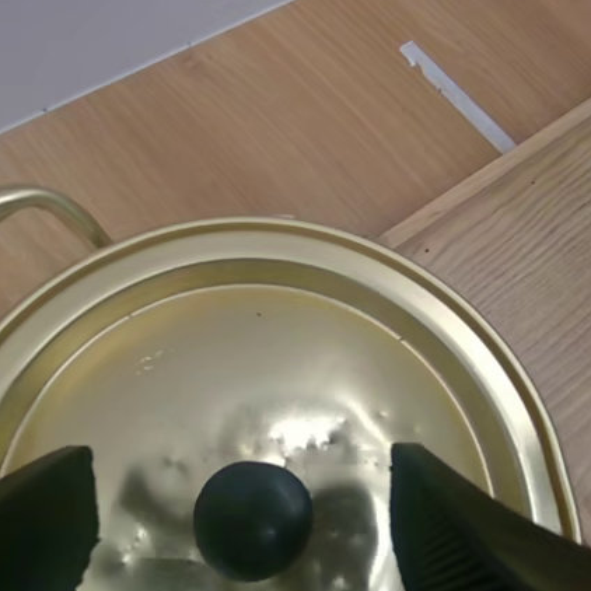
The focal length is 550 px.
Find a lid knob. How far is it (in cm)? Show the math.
Location: (254, 518)
Endpoints: (193, 521), (313, 521)
Apparent size = 313 - 193 = 120 px
Real size ≈ 2.6 cm
Depth = focal length * real size / apparent size = 550 * 2.6 / 120 = 11.9 cm
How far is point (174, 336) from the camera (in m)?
0.16
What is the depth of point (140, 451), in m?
0.14
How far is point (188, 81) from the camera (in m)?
0.28
